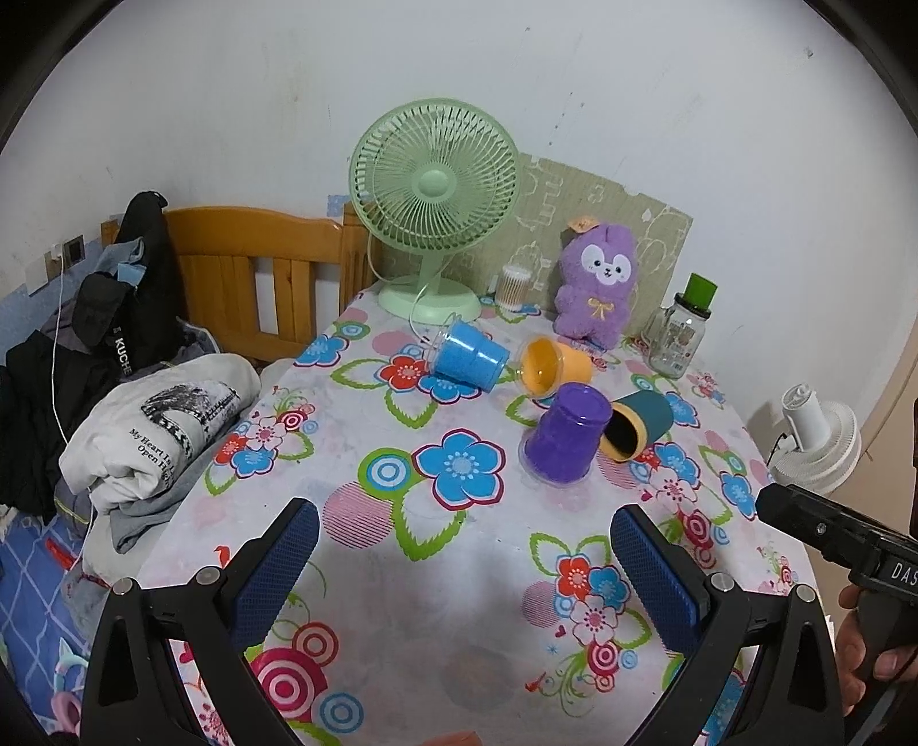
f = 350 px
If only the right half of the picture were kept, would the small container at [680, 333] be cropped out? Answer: no
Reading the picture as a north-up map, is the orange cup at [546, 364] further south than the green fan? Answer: yes
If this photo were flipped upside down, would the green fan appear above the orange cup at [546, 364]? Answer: no
